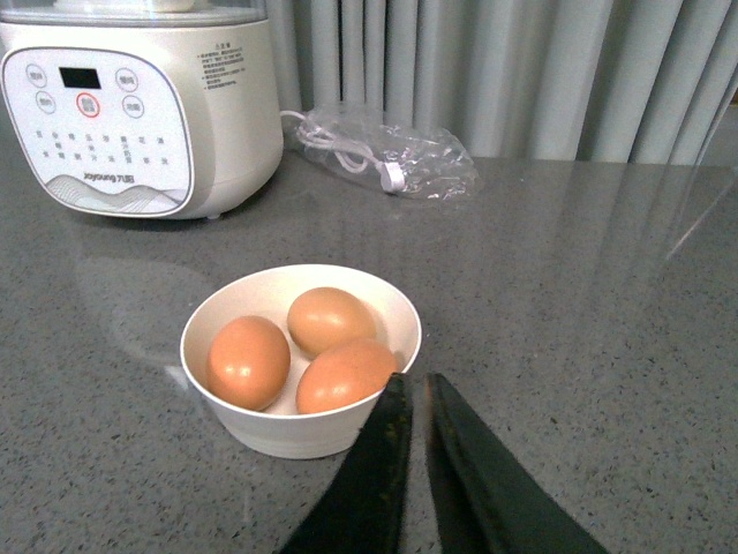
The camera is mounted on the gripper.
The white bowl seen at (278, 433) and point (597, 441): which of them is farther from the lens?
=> point (597, 441)
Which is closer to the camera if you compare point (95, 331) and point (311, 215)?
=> point (95, 331)
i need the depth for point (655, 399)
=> about 25.8 centimetres
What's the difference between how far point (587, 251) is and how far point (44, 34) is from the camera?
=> about 7.7 centimetres
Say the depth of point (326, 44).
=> about 56.2 centimetres
